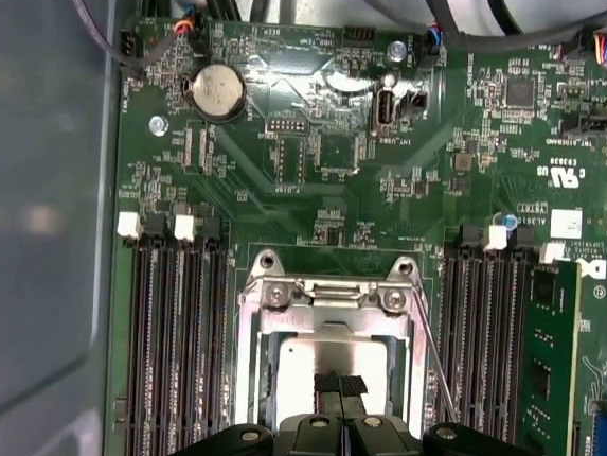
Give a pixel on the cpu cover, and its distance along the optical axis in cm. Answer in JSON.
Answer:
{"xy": [252, 334], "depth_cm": 16.7}

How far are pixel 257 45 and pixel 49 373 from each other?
14.0 centimetres

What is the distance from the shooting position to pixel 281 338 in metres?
0.16

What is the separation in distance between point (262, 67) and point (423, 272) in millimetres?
105

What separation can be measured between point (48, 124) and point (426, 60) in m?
0.14

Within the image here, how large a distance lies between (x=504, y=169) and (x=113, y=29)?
16.5 cm

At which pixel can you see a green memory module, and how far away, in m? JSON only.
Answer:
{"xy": [547, 362], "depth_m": 0.148}

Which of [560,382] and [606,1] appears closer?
[560,382]

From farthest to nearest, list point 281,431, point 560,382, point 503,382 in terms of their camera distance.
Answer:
point 503,382 > point 560,382 > point 281,431

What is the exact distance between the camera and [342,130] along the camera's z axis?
16.9 centimetres

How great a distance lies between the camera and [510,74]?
0.555ft

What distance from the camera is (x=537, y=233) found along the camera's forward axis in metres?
0.17

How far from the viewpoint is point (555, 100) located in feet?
0.55

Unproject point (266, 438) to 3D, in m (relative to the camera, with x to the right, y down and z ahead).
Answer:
(-0.009, 0.051, 0.101)

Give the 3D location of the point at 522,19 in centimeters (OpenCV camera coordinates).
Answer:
(9.7, -9.2, 18.1)

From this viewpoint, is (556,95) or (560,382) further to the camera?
(556,95)

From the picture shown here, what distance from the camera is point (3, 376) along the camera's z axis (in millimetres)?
114

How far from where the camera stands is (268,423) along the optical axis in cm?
16.4

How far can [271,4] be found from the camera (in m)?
0.18
